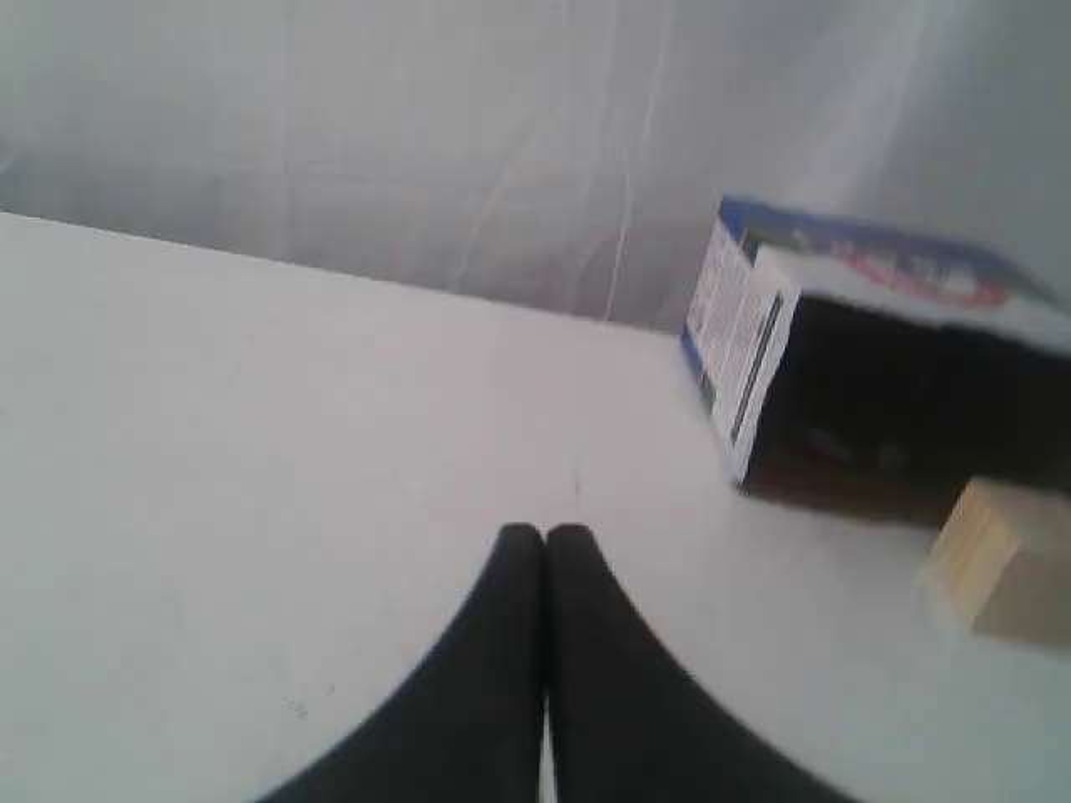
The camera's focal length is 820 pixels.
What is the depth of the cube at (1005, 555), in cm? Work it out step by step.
Real span ≈ 8.2 cm
Endpoints: (994, 635), (1015, 488)
Span in the image = √((1015 − 994)² + (635 − 488)²) = 148 px
Distance = focal length × real span ÷ span in the image = 820 × 8.2 ÷ 148 = 45.4 cm
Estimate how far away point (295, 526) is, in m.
0.407
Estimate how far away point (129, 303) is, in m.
0.600
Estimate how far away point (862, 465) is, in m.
0.524
